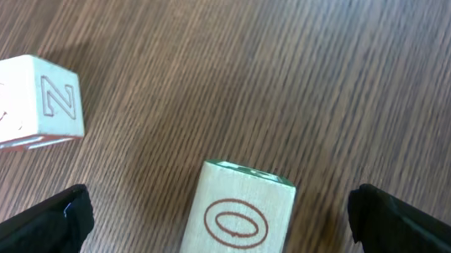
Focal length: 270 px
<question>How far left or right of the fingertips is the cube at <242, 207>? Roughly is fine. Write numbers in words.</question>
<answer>right six millimetres</answer>
